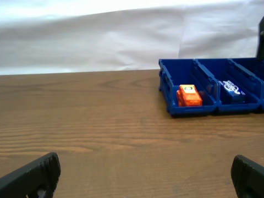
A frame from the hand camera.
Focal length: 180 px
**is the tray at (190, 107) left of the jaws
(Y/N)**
N

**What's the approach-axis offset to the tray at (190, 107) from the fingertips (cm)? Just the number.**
26.3

